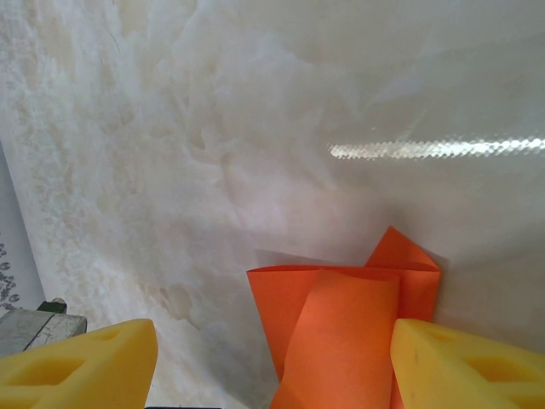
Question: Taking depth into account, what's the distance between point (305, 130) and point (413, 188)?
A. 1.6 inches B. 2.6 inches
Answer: A.

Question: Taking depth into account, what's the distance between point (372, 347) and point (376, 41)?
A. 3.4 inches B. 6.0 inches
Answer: A.

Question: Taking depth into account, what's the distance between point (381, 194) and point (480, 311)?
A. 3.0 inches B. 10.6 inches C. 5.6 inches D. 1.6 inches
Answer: D.

